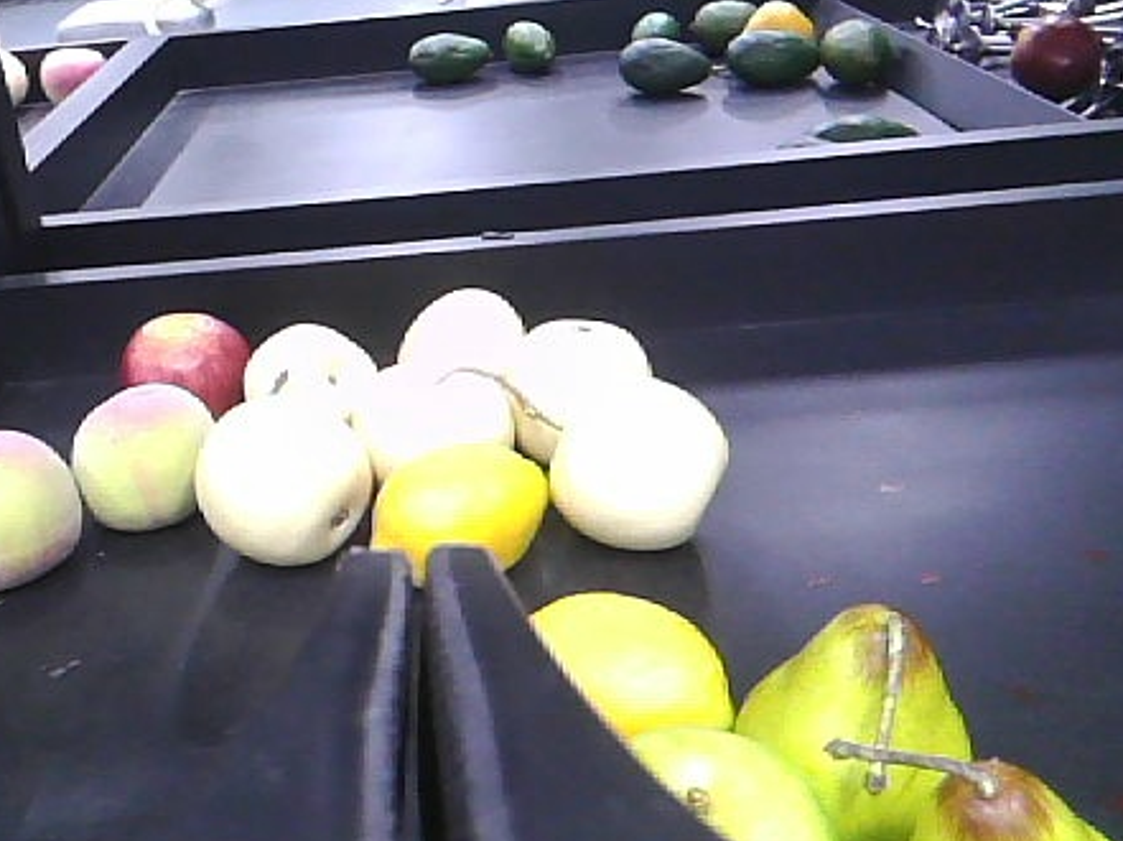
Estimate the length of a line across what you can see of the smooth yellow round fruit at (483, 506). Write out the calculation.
Actual span ≈ 8.3 cm
Edges: (372, 520), (546, 499)
Apparent span = √((546 - 372)² + (520 - 499)²) = 175 px
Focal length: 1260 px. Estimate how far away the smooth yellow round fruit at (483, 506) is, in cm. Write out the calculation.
Depth = focal length · actual span / apparent span = 1260 · 8.3 / 175 = 59.8 cm
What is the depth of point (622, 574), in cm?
59.2
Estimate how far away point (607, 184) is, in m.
0.908
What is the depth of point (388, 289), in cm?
82.9
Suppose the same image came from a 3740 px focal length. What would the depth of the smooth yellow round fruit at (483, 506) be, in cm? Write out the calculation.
Depth = focal length · actual span / apparent span = 3740 · 8.3 / 175 = 177.4 cm
